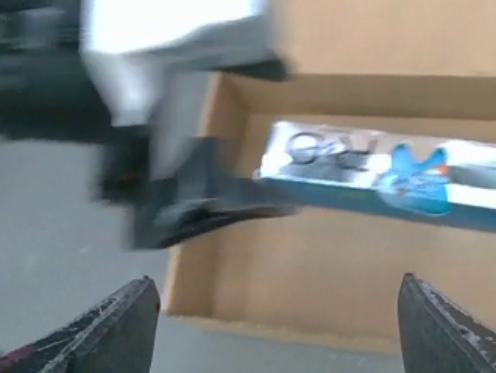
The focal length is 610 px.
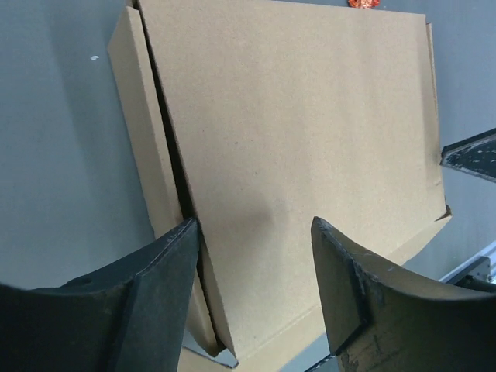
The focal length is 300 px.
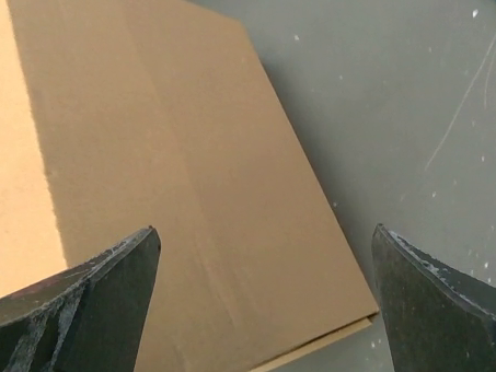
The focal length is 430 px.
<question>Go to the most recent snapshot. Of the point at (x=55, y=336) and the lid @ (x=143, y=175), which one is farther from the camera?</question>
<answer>lid @ (x=143, y=175)</answer>
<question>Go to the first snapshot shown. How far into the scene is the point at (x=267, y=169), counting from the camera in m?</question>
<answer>0.430</answer>
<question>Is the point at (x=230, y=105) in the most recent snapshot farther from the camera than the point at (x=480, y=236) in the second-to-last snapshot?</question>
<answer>no</answer>
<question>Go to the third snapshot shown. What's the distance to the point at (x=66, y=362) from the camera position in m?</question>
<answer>0.085</answer>
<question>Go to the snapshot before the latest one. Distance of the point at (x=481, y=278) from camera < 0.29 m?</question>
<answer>no</answer>
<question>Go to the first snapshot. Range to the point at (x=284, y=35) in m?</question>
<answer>0.432</answer>
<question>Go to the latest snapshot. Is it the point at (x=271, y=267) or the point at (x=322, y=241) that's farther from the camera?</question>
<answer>point at (x=322, y=241)</answer>
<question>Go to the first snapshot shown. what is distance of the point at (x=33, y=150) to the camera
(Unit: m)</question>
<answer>0.559</answer>
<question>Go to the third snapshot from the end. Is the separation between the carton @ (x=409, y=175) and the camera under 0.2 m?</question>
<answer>no</answer>
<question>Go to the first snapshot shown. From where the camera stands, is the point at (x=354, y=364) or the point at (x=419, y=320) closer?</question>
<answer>point at (x=419, y=320)</answer>
